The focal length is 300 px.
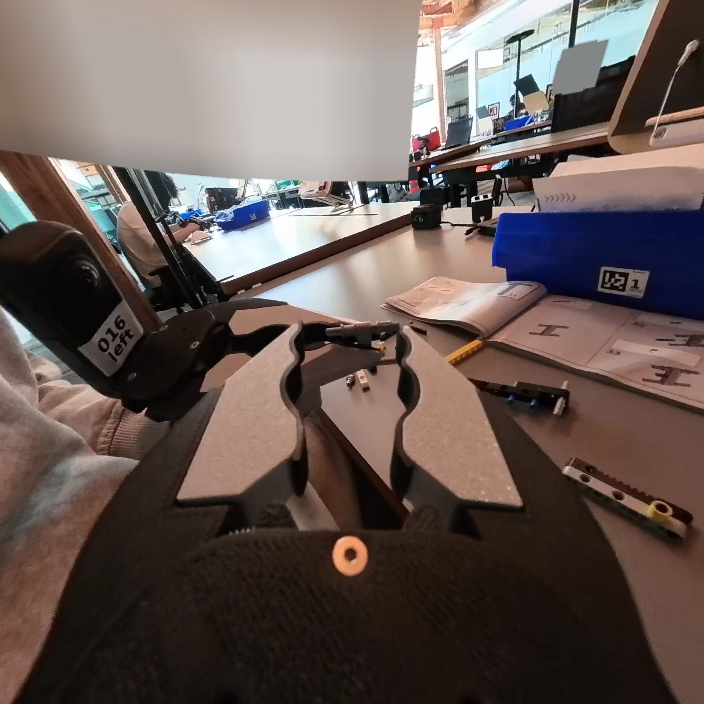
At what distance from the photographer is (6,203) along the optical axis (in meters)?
3.27

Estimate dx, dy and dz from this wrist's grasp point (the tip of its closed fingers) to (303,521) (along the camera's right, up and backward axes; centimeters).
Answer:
(-3.7, -14.2, -7.0)

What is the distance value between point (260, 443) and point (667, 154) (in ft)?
1.31

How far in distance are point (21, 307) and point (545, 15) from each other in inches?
294.11

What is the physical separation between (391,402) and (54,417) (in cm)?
28.8

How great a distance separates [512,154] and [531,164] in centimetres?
19.3

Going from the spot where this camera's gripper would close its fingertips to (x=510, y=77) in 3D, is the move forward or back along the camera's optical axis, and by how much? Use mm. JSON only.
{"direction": "forward", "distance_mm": 4797}

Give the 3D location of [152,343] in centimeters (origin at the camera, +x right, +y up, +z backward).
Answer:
(-13.4, 0.6, -19.8)

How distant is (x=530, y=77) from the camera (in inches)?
134.59

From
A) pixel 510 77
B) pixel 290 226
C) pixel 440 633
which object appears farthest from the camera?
pixel 510 77

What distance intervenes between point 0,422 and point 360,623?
7.80 inches

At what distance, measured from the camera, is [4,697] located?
0.298 feet

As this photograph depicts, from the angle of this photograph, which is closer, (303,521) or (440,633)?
(440,633)

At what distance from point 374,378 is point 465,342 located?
0.374 feet

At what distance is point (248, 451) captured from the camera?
72mm

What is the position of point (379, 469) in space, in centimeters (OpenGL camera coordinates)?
(2.1, -9.1, -22.9)

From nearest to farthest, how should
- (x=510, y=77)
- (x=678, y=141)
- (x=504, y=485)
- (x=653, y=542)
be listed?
1. (x=504, y=485)
2. (x=653, y=542)
3. (x=678, y=141)
4. (x=510, y=77)

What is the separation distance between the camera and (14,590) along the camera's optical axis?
0.11 m

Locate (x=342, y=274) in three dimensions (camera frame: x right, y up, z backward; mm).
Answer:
(-22, 173, -657)

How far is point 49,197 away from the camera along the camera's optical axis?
129.7 centimetres

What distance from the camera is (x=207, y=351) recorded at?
0.618ft

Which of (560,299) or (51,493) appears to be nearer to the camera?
(51,493)

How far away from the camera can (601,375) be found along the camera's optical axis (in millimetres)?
247

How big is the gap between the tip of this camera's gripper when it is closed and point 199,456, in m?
0.10

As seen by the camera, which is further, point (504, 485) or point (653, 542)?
point (653, 542)

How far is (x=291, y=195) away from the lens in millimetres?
4763

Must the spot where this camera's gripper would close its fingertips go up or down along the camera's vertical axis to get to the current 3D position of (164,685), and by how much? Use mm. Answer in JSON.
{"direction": "down", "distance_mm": 57}
